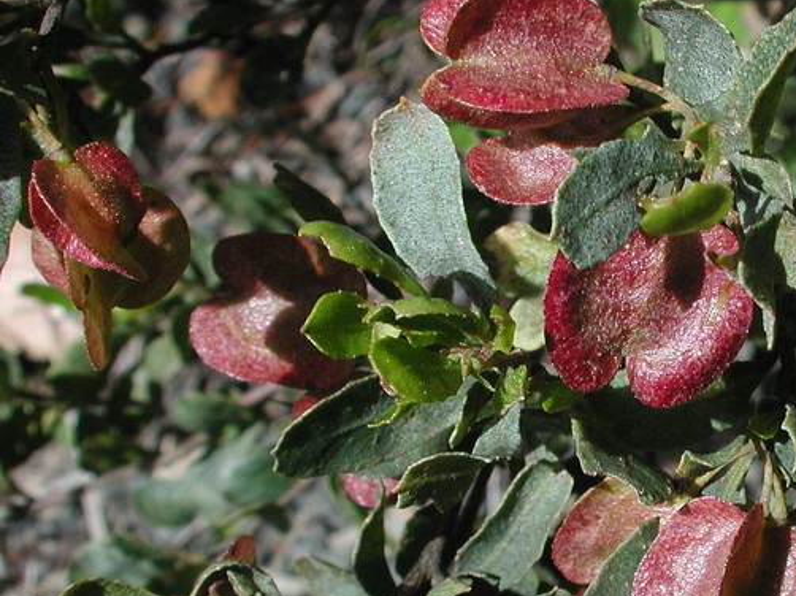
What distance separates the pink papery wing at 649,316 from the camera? 14 cm
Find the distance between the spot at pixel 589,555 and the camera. 16 cm
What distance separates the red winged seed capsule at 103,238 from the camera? 15 cm
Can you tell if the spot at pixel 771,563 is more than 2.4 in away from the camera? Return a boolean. true
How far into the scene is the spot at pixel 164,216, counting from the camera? 16 cm
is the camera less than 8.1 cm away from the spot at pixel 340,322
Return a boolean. false
